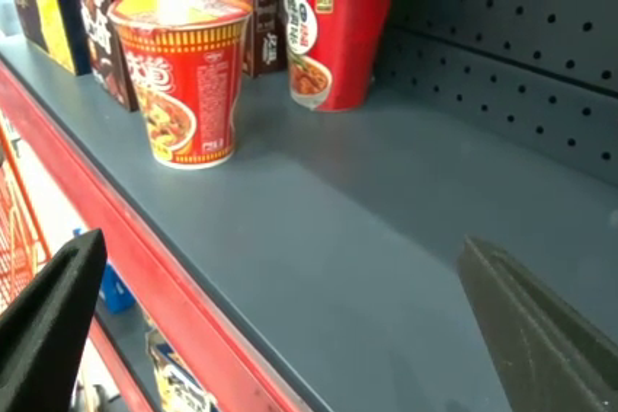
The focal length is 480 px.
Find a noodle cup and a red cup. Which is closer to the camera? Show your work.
Noodle cup: pixel (183, 80), depth: about 32.7 cm
Red cup: pixel (333, 53), depth: about 41.2 cm
Depths: 32.7 < 41.2
Answer: noodle cup
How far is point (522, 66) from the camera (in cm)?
38.9
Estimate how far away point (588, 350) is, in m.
0.088
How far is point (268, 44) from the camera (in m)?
0.496
